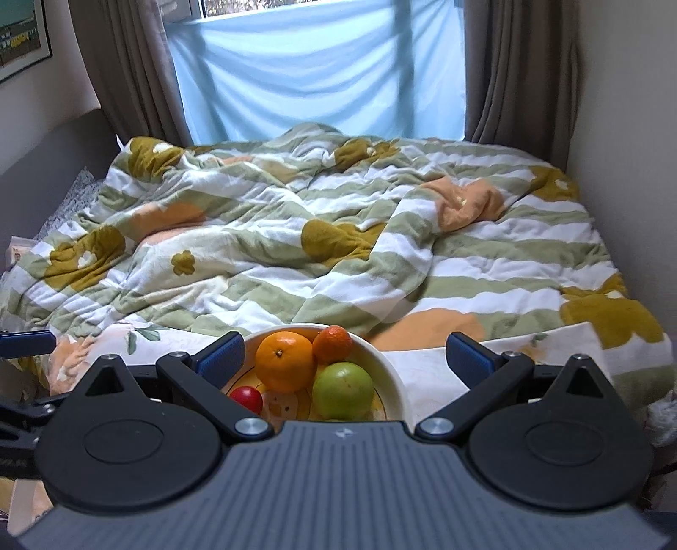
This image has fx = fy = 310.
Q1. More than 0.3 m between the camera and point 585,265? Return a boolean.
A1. True

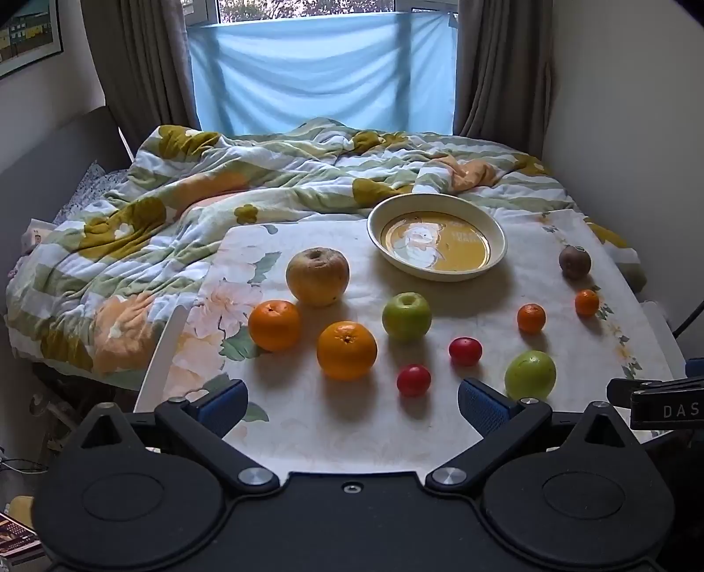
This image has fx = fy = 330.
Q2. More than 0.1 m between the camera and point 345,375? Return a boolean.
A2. True

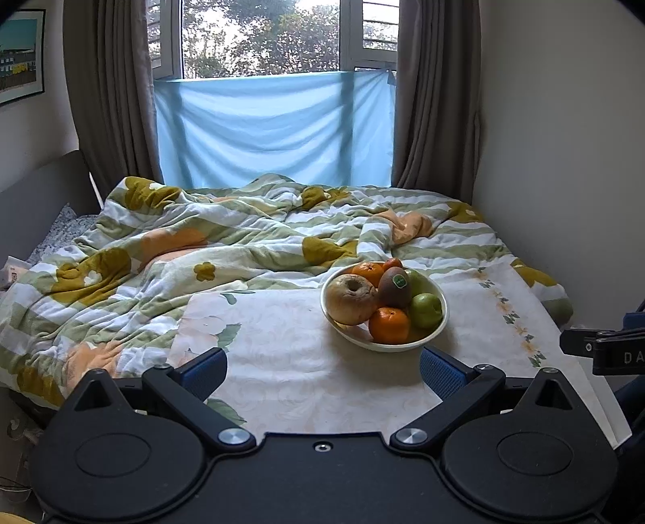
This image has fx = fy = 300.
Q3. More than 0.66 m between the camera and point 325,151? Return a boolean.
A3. True

